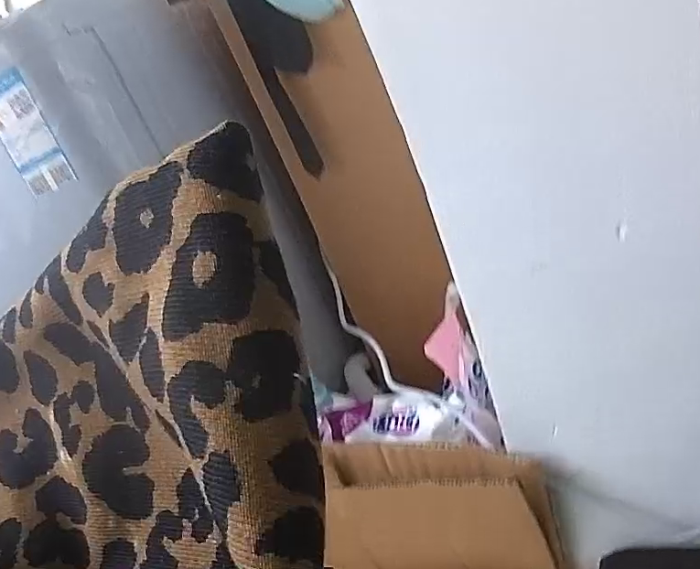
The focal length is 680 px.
Please report the distance between the lens and pixel (553, 180). Measure in cm. Reply in plain English. In camera coordinates, pixel (553, 180) has a depth of 47.8 centimetres.
dist pixel (553, 180) to pixel (670, 52)? Measure in cm. Reply in plain English. A string stretched from pixel (553, 180) to pixel (670, 52) would measure 13.1 centimetres.
Give the depth of pixel (670, 52) relative to the camera. Measure in cm. Reply in plain English. The z-distance from the camera to pixel (670, 52) is 40.4 centimetres.
Compare pixel (214, 177) with pixel (6, 211): which one is closer to the camera? Reply in plain English. Weighing pixel (214, 177) against pixel (6, 211) for camera distance, the nearer is pixel (214, 177).
Is pixel (406, 486) nearer the camera than pixel (382, 305) is? Return a boolean. true
So how far away from us is pixel (467, 538) in this picture? Measure in cm. Reply in plain English. The camera sees pixel (467, 538) at a depth of 66.6 centimetres.
